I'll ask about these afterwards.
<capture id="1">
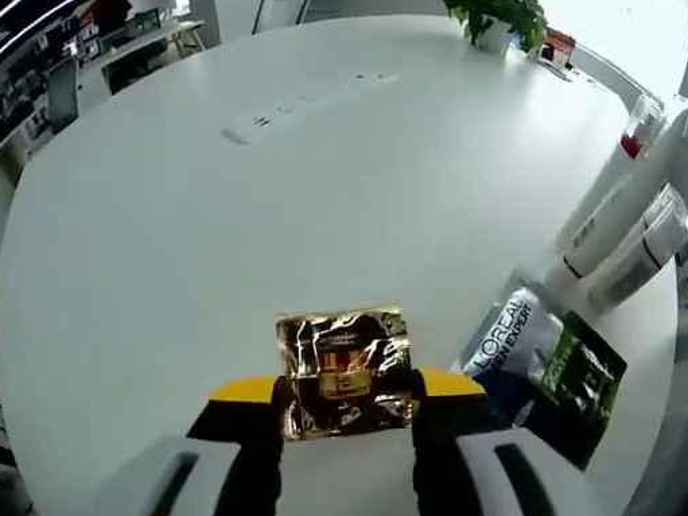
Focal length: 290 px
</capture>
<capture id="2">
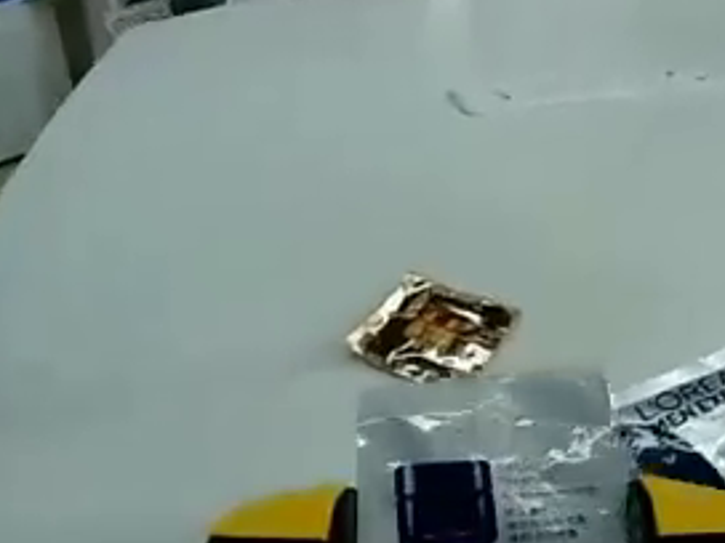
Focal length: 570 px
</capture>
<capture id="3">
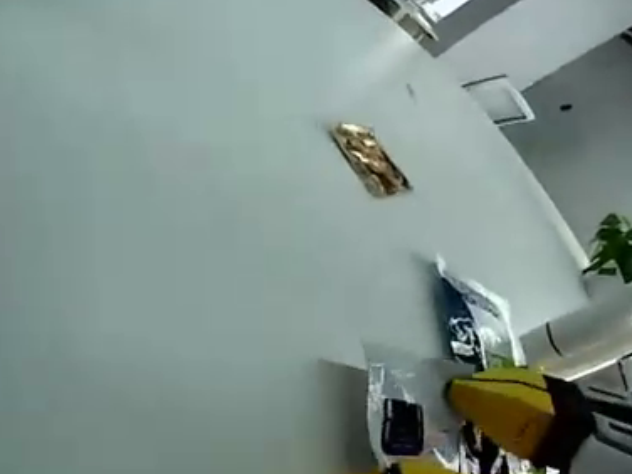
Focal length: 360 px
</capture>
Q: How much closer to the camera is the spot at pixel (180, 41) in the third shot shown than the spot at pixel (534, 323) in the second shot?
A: 7.6 cm
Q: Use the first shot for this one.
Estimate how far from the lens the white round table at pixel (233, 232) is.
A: approximately 22.3 cm
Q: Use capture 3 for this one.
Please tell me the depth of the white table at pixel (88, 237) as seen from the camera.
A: approximately 10.5 cm
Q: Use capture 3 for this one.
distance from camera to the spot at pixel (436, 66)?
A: approximately 82.7 cm
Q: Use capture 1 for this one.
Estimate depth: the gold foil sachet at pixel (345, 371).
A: approximately 11.5 cm
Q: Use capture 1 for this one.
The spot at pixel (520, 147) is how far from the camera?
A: approximately 30.7 cm
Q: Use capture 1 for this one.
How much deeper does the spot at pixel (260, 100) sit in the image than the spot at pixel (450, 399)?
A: approximately 27.2 cm
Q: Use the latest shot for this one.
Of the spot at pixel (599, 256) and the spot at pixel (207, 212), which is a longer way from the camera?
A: the spot at pixel (599, 256)
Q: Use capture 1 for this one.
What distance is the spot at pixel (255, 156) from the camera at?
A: approximately 27.9 cm
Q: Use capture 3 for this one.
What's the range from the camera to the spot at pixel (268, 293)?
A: approximately 13.9 cm
